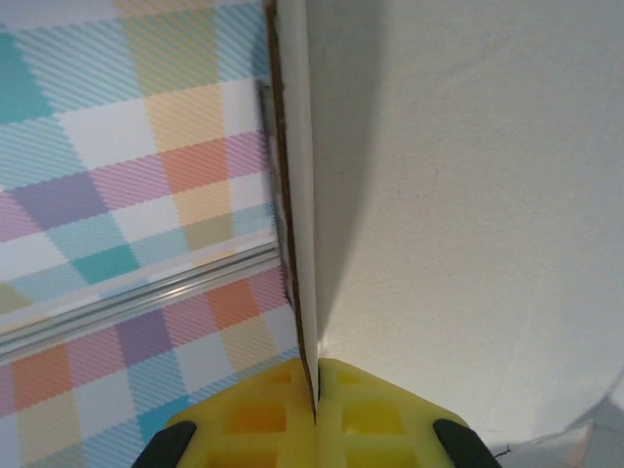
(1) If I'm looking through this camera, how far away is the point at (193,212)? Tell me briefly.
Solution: Its depth is about 62.6 cm.
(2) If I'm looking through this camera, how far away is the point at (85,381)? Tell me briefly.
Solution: Its depth is about 66.9 cm.
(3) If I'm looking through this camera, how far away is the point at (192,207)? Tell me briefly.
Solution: Its depth is about 61.5 cm.
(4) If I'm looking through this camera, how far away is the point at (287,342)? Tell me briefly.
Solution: Its depth is about 74.6 cm.
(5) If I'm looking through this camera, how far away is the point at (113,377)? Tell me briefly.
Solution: Its depth is about 67.8 cm.
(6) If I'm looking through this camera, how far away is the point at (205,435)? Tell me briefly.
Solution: Its depth is about 6.0 cm.
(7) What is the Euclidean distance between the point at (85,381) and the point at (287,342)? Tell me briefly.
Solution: The distance is about 36.4 cm.
